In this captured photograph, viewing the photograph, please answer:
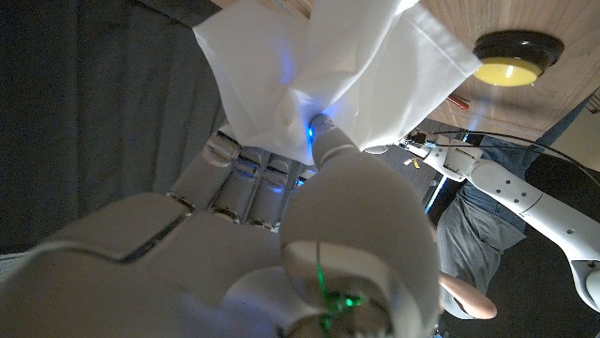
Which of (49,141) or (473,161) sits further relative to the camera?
(49,141)

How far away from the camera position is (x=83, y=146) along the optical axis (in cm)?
62.2

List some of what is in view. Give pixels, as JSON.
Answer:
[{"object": "cloth", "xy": [328, 70]}]

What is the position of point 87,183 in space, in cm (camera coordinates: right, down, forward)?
(-67.5, 2.8, 67.4)

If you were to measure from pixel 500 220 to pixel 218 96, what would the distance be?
1.627 m

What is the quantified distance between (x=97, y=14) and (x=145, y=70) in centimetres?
13.9

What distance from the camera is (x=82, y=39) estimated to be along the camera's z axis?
511 millimetres

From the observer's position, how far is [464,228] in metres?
1.337

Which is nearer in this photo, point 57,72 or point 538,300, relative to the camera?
point 57,72

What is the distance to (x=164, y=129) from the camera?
730 millimetres

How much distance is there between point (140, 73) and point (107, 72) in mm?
74

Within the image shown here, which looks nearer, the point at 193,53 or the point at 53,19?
the point at 53,19

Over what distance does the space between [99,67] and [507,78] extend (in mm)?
869

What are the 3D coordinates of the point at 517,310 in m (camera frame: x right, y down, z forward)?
(1.530, 0.870, 1.439)

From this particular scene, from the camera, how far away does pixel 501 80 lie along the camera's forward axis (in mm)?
296

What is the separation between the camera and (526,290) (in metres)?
1.426

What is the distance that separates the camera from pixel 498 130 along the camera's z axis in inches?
28.40

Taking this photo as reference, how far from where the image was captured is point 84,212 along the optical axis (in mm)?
712
